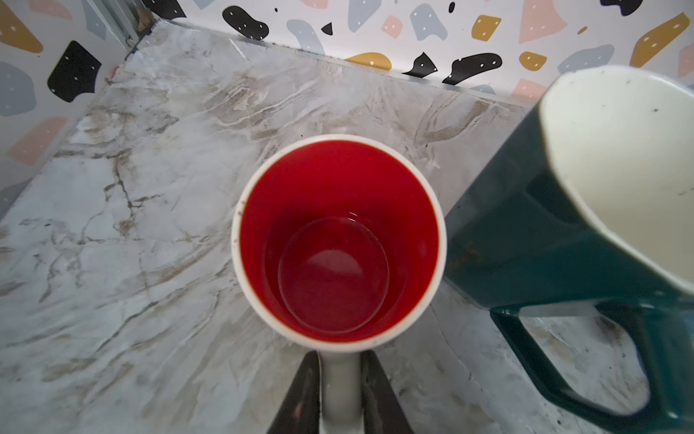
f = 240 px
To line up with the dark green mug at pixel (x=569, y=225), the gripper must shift right.
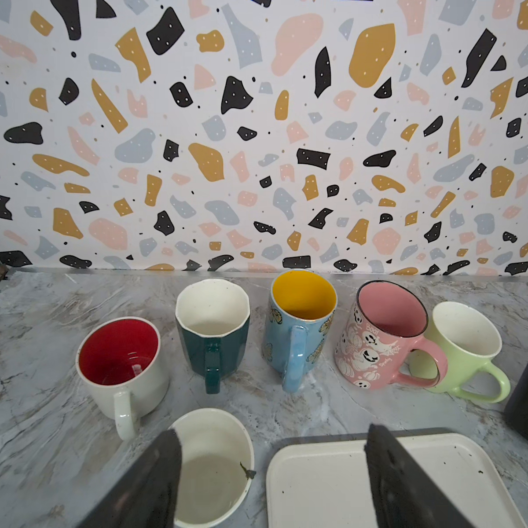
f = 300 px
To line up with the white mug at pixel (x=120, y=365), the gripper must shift left.
